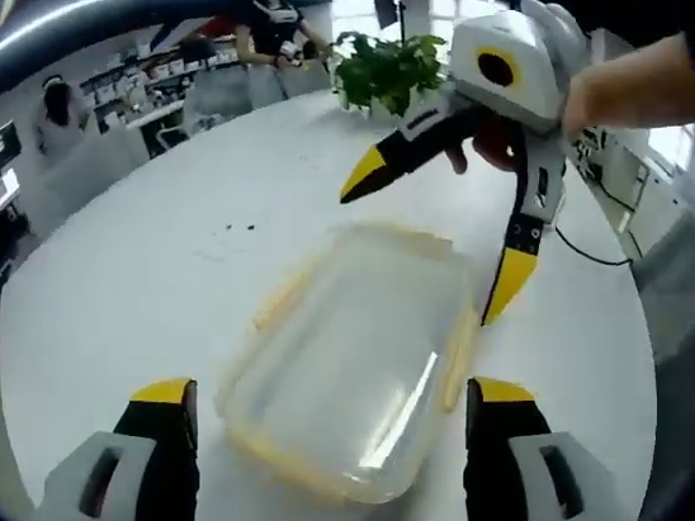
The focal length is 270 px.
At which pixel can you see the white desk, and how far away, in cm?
(136,292), 25.8 cm

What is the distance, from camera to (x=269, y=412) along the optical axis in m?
0.168

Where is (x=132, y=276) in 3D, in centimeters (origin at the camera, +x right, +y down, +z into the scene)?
(-29.1, 2.4, 27.8)

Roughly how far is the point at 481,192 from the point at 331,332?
0.339 m

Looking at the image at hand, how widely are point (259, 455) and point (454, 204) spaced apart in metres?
0.374

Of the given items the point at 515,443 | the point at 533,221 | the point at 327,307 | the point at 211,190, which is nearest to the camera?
the point at 515,443

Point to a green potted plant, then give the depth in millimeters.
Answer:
(391, 70), 542 millimeters

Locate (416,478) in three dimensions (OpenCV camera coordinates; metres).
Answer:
(0.045, 0.140, 0.126)

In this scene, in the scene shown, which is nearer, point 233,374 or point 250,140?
point 233,374

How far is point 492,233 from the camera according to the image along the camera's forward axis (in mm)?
311

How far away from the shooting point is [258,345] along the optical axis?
211 millimetres

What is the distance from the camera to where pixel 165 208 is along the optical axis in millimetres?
405

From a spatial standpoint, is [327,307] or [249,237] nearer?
[327,307]

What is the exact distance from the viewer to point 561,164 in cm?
12.8

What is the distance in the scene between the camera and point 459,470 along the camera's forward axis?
12.7 centimetres

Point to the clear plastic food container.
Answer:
[360, 361]

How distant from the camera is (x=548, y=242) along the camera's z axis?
11.67 inches

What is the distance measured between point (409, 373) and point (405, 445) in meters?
0.058

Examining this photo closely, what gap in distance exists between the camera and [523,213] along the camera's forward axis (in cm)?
13.8

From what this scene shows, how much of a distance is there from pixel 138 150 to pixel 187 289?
727 mm
